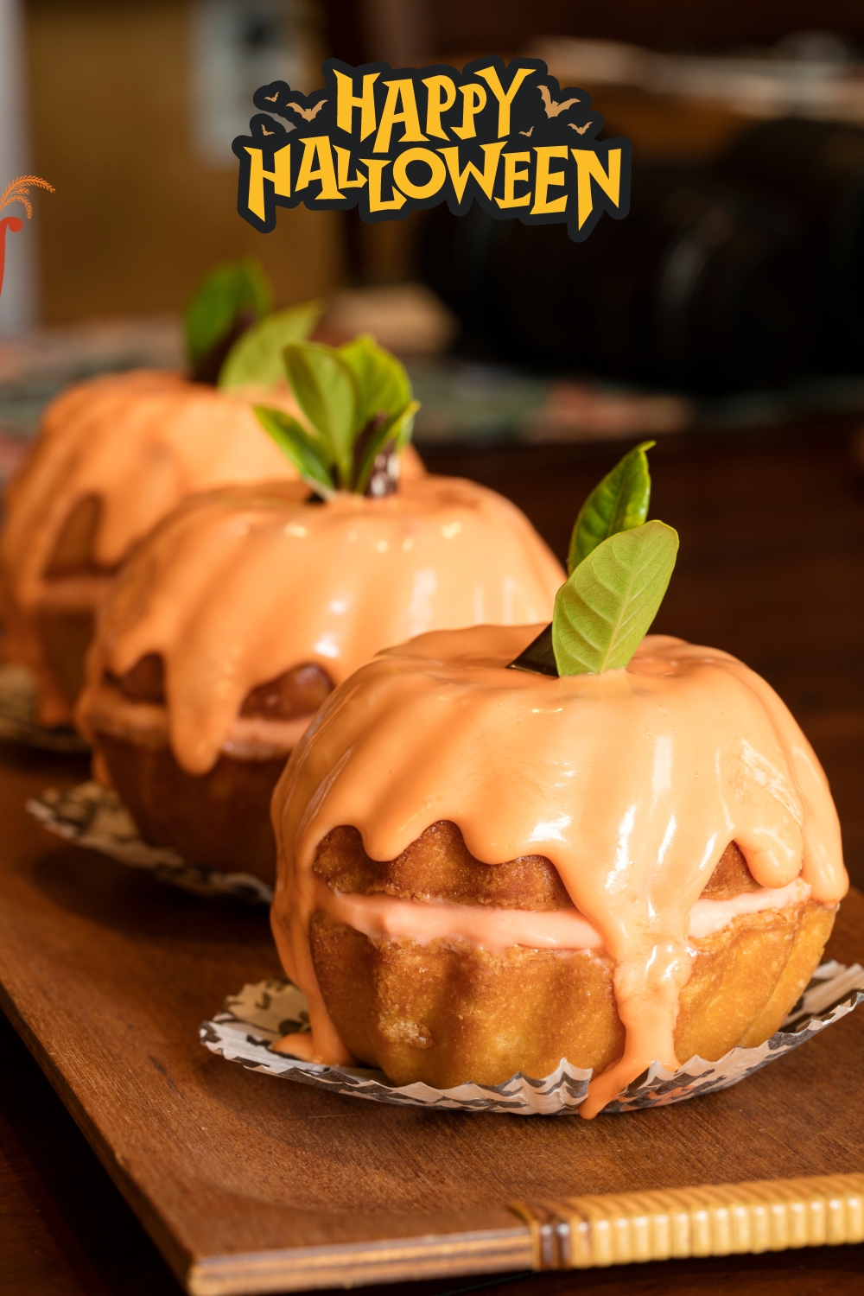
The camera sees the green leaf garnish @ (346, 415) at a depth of 18.0 inches.
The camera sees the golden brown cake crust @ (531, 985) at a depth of 14.7 inches.
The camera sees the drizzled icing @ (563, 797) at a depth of 14.6 inches.
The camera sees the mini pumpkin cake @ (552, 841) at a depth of 14.5 inches.
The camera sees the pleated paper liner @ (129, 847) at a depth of 18.7 inches.
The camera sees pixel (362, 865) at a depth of 15.0 inches.
